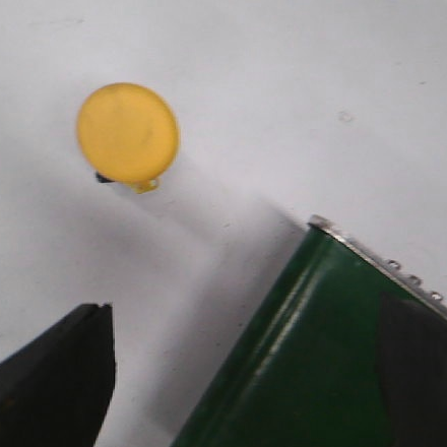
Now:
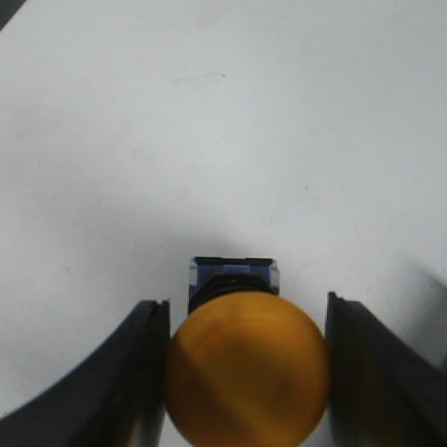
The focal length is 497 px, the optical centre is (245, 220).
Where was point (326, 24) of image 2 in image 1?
out of view
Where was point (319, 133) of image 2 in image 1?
[184, 82]
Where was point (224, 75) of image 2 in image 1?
[90, 20]
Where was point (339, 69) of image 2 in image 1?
[203, 22]
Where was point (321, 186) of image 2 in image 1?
[186, 131]
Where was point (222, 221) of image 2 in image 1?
hidden
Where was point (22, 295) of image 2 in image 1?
out of view
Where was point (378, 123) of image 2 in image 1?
[238, 75]
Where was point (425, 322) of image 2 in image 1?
[275, 252]
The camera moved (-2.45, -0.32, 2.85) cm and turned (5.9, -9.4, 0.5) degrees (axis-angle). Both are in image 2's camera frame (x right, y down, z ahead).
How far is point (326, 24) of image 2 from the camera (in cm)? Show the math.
Match in image 1: out of view, so can't triangulate
Depth ≈ 24.4 cm
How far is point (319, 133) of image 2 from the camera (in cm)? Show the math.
Match in image 1: (184, 82)
Lens distortion: small
Corrected for the turn = (184, 82) rotated by (-5.9, 9.4, -0.5) degrees = (265, 137)
Parallax in x = 265 - 319 = -54 px
Pixels from centre = 265 - 245 = 20 px
Depth = (focal length * move right - pixels from centre * move ahead) / parallax = (497 * (-2.45) - 20 * 2.85) / (-54) = (-1217.65 - 57) / (-54) = -1274.65 / (-54) = 23.6 cm
